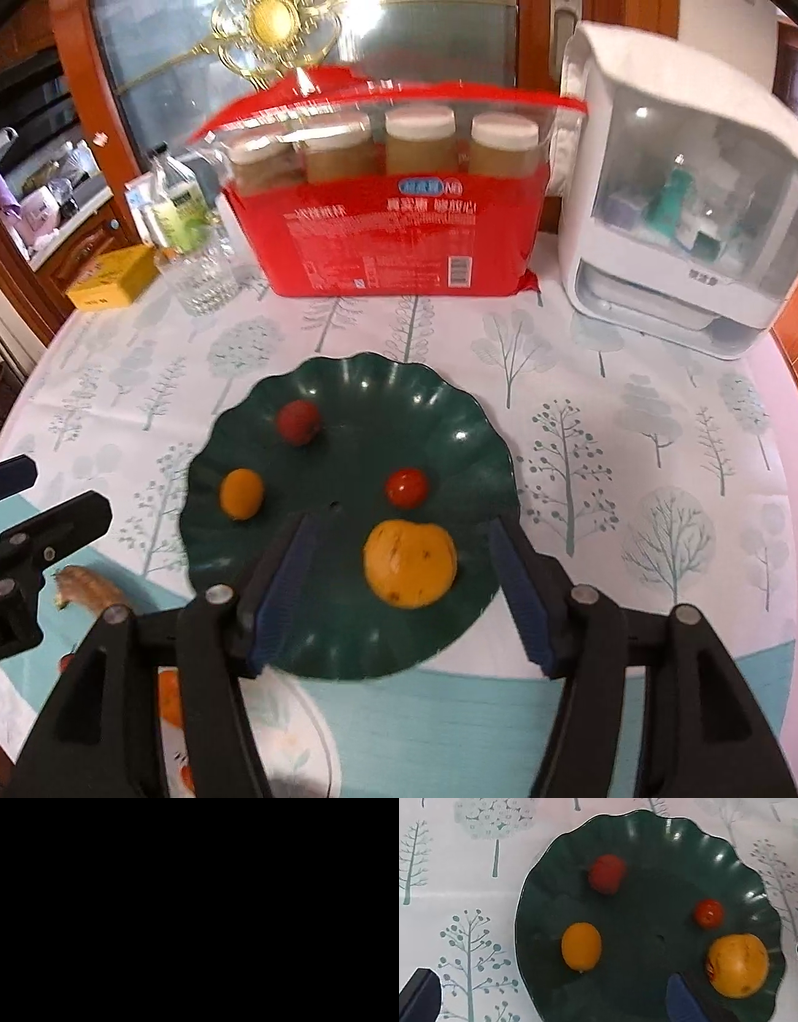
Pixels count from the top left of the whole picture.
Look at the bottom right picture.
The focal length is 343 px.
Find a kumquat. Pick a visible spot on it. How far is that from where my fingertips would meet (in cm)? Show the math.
Where the fingertips would meet: at (549, 973), depth ≈ 13.1 cm
Kumquat: at (581, 945), depth ≈ 24.9 cm
Forward = object depth - fingertip depth = 24.9 - 13.1 = 11.8 cm
Right of the fingertips ≈ 2.3 cm
Down from the fingertips ≈ 1.0 cm
Total distance = √(forward² + right² + down²) = √(11.8² + 2.3² + 1.0²) = 12.1 cm
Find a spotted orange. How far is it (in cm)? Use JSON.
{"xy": [739, 964], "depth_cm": 22.1}
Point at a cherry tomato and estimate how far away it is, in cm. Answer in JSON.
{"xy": [708, 912], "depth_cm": 27.2}
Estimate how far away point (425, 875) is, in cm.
30.6
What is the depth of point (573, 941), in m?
0.25
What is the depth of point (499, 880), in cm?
30.8
